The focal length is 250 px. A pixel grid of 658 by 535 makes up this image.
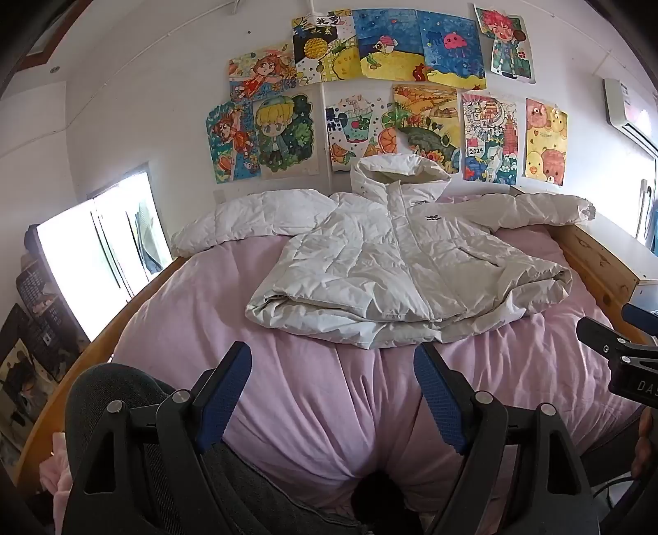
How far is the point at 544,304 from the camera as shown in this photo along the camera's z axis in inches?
9.90

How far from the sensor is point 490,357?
24.3 cm

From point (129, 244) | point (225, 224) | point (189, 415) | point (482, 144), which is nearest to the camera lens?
point (189, 415)

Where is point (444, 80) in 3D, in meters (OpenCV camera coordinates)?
(0.439, -0.758, 0.691)

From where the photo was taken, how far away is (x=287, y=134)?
2.993 feet

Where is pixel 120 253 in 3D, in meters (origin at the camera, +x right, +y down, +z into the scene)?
(-1.276, -0.125, 1.107)

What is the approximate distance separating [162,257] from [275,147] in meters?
0.830

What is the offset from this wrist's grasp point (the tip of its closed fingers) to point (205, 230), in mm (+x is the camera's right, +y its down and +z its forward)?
(-337, -151, 470)

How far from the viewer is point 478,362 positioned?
0.792 ft

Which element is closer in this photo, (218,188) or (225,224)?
(225,224)

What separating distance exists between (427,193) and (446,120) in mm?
367

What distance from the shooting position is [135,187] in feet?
3.321

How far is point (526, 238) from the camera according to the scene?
53.9 centimetres

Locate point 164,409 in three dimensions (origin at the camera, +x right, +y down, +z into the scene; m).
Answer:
(-0.058, 0.047, 0.063)

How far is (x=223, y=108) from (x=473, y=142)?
111.2 cm

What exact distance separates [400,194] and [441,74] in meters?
0.565

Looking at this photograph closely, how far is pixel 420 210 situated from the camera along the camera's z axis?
0.727 meters

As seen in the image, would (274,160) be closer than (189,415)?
No

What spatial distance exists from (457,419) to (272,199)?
662 millimetres

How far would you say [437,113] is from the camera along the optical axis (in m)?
0.797

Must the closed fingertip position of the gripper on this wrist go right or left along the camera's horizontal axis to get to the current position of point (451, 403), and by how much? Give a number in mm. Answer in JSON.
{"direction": "right", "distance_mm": 43}

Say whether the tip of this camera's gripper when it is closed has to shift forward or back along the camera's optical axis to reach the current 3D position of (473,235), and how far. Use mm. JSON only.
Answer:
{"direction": "forward", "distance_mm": 412}

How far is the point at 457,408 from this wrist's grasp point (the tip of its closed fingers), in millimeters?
76

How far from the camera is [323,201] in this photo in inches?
27.72

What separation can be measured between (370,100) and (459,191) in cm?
52.6

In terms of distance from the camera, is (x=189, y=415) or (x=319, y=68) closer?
(x=189, y=415)

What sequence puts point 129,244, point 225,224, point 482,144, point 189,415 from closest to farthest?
point 189,415 < point 225,224 < point 482,144 < point 129,244
